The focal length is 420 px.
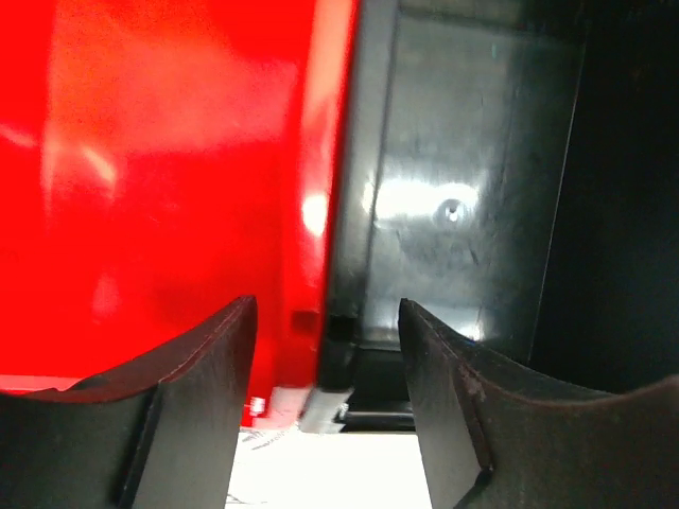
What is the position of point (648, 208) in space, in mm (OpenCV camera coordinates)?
(109, -17, 141)

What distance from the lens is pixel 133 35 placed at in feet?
0.540

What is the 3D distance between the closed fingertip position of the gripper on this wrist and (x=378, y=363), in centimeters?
5.3

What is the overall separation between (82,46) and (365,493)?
232 mm

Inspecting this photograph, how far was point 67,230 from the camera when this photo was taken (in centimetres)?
17.2

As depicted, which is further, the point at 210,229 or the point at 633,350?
the point at 210,229

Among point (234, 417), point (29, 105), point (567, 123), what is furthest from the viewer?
point (567, 123)

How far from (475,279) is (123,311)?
15.7cm

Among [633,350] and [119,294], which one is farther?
[119,294]

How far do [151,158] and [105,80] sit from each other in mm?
35

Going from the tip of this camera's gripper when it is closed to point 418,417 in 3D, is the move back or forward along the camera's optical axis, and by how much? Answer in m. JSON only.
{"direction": "back", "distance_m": 0.033}

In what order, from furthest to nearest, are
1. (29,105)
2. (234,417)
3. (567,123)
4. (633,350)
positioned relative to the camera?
(567,123)
(29,105)
(633,350)
(234,417)

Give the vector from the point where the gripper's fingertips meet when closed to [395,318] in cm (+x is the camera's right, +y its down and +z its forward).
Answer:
(3.0, 0.9, 4.0)

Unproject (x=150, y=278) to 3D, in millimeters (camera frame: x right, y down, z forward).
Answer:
(-77, 9, 177)

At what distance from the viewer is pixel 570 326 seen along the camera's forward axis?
173 mm

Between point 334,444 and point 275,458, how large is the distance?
1.11 inches

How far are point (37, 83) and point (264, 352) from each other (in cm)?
14.3

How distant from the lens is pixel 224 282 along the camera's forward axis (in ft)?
0.590

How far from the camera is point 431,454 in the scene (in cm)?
10.2

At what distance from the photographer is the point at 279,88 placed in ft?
0.563

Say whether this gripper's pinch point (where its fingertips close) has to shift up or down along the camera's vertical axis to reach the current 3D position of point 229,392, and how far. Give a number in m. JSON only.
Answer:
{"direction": "down", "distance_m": 0.019}

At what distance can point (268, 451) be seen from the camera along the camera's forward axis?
0.192 meters

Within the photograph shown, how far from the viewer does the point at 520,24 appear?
0.178m

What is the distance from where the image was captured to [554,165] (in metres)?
0.187

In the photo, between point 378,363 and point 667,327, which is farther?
point 378,363

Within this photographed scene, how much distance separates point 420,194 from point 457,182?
18mm

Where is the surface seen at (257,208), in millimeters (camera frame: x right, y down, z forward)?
(-31, -21, 177)
